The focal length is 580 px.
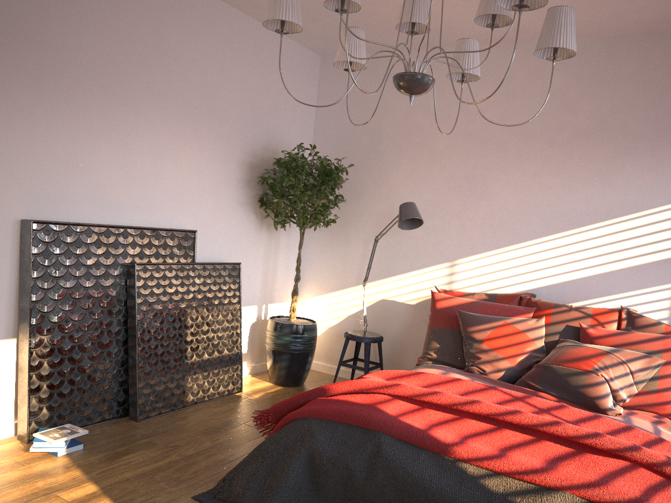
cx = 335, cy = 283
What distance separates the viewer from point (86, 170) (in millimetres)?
3483

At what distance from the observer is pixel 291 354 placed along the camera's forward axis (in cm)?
475

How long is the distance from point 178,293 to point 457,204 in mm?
2312

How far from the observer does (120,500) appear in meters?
2.72

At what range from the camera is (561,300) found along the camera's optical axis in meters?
4.34

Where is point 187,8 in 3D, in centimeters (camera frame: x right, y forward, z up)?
(-101, 396, 188)

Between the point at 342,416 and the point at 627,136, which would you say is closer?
the point at 342,416

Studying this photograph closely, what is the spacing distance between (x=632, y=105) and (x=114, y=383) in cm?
398

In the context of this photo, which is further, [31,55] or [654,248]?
[654,248]

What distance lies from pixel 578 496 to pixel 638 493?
0.69 feet

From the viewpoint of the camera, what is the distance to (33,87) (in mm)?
3142

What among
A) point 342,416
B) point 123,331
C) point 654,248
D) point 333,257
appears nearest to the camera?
point 342,416

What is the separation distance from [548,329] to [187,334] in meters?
2.51

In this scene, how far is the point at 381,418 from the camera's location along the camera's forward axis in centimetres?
268

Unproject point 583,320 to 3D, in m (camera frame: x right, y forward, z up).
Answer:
(1.69, 3.95, -0.25)

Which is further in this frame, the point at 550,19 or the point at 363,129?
the point at 363,129

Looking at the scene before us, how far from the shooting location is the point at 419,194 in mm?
4901

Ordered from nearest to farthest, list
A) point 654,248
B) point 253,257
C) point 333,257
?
point 654,248, point 253,257, point 333,257

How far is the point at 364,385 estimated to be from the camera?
115 inches

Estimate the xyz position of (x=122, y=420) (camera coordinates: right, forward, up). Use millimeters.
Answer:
(-1370, 3726, -879)

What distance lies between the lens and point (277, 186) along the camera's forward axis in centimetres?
448

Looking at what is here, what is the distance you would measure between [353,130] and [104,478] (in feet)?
11.6

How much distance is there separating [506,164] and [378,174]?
1.12 m
